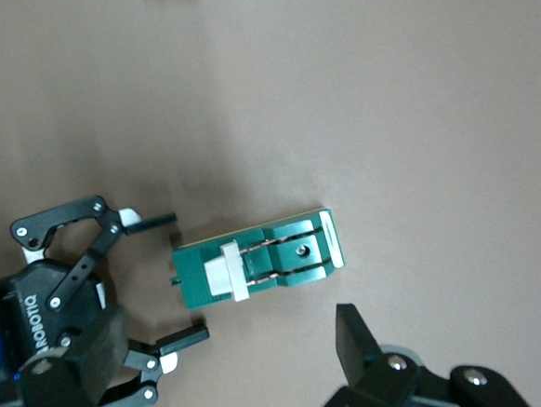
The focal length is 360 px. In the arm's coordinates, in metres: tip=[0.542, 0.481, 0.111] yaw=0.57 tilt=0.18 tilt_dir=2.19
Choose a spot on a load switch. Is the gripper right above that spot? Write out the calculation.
Load switch: at (256, 262)
Where the gripper would land: (237, 281)
Error right in the image: about 0.013 m
Error up in the image: about 0.011 m
Image right, in the arm's axes = (cos(yaw), sin(yaw)) = (cos(0.57), sin(0.57)) = (0.842, 0.540)
Image up, in the arm's axes = (-sin(yaw), cos(yaw)) = (-0.540, 0.842)
Move = error right * image right + error up * image up = 0.013 * (0.842, 0.540) + 0.011 * (-0.540, 0.842) = (0.005, 0.016) m
New position = tip + move = (0.542, 0.481) + (0.005, 0.016) = (0.547, 0.497) m
Distance to move = sqrt(0.005^2 + 0.016^2) = 0.017 m
Lined up (within 0.02 m)? 0.017 < 0.02, so yes
